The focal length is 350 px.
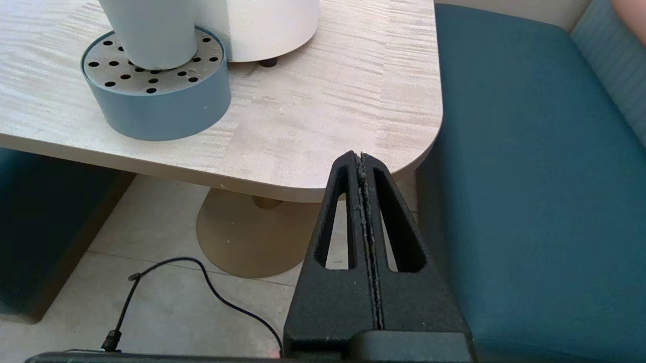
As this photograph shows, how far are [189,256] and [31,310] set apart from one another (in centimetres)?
37.2

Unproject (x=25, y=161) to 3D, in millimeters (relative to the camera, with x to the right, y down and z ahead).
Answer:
(-609, -40, 708)

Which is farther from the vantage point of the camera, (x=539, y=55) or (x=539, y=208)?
(x=539, y=55)

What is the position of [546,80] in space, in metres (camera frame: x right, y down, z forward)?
(0.641, -0.291, 0.986)

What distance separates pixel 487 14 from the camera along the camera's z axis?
1.22m

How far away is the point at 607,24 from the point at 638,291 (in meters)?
0.87

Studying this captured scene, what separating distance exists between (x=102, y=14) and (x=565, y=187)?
2.877 ft

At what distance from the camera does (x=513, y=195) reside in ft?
2.31

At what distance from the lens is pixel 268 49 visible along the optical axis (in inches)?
14.69

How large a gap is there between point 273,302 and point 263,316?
46mm

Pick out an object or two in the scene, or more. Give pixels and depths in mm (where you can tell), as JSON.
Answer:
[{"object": "tray", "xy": [156, 93], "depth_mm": 279}, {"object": "cable", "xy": [204, 274]}]

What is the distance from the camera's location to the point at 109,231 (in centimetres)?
104.5

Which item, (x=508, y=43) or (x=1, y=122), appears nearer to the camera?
(x=1, y=122)

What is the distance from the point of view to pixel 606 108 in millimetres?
923

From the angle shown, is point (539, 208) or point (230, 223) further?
point (230, 223)

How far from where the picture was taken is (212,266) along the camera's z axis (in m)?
1.00

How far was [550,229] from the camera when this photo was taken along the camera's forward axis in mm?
656

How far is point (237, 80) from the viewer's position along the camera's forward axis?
376 millimetres
